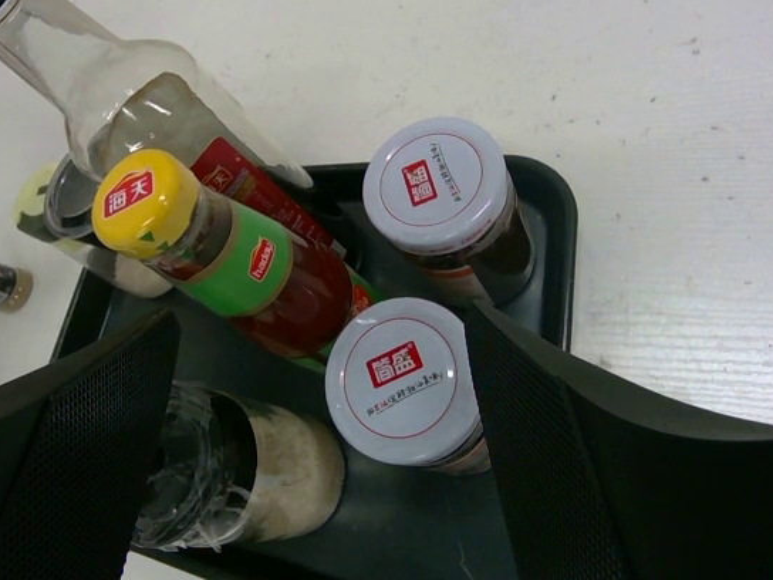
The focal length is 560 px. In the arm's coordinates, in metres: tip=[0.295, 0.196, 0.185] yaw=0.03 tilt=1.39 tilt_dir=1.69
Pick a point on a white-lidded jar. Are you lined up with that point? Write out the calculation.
White-lidded jar: pixel (398, 384)
Spot straight below the gripper: (411, 377)
Gap right in the image ≈ -0.005 m
Gap up in the image ≈ -0.002 m
Image right, in the arm's axes = (cos(yaw), sin(yaw)) = (cos(0.03), sin(0.03)) = (1.000, 0.030)
Image up, in the arm's axes = (-sin(yaw), cos(yaw)) = (-0.030, 1.000)
Move = gap right × image right + gap up × image up = -0.005 × (1.000, 0.030) + (-0.002) × (-0.030, 1.000) = (-0.005, -0.002) m
Goal = tip + move = (0.295, 0.196) + (-0.005, -0.002) = (0.290, 0.194) m
Distance to move = √((-0.005)² + (-0.002)²) = 0.005 m
Lined up (within 0.02 m)? 0.005 < 0.02, so yes
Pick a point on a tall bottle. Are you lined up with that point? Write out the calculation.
Tall bottle: pixel (130, 95)
Spot straight below the gripper: (411, 377)
Gap right in the image ≈ -0.066 m
Gap up in the image ≈ 0.088 m
Image right, in the arm's axes = (cos(yaw), sin(yaw)) = (cos(0.03), sin(0.03)) = (1.000, 0.030)
Image up, in the arm's axes = (-sin(yaw), cos(yaw)) = (-0.030, 1.000)
Move = gap right × image right + gap up × image up = -0.066 × (1.000, 0.030) + 0.088 × (-0.030, 1.000) = (-0.069, 0.086) m
Goal = tip + move = (0.295, 0.196) + (-0.069, 0.086) = (0.226, 0.282) m
Distance to move = √((-0.069)² + 0.086²) = 0.110 m
Lined up (within 0.02 m)? 0.110 ≥ 0.02, so no
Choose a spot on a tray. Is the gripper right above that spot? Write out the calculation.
Tray: pixel (417, 523)
Spot straight below the gripper: (411, 377)
Gap right in the image ≈ -0.034 m
Gap up in the image ≈ -0.046 m
Image right, in the arm's axes = (cos(yaw), sin(yaw)) = (cos(0.03), sin(0.03)) = (1.000, 0.030)
Image up, in the arm's axes = (-sin(yaw), cos(yaw)) = (-0.030, 1.000)
Move = gap right × image right + gap up × image up = -0.034 × (1.000, 0.030) + (-0.046) × (-0.030, 1.000) = (-0.033, -0.047) m
Goal = tip + move = (0.295, 0.196) + (-0.033, -0.047) = (0.262, 0.149) m
Distance to move = √((-0.033)² + (-0.047)²) = 0.057 m
Lined up (within 0.02 m)? 0.057 ≥ 0.02, so no
